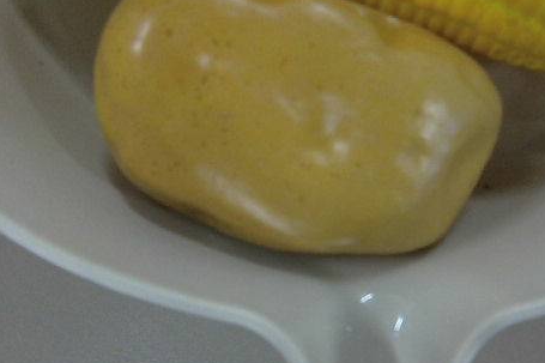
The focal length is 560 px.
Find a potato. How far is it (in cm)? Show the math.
Pixel: (294, 116)
Edge pixels: (97, 54), (476, 180)
Span in the image = sqrt((476 - 97)^2 + (180 - 54)^2) = 399 px
Real span ≈ 8.4 cm
Distance = focal length * real span / span in the image = 560 * 8.4 / 399 = 11.8 cm
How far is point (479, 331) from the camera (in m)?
0.102
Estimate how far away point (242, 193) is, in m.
0.112
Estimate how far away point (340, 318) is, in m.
0.110
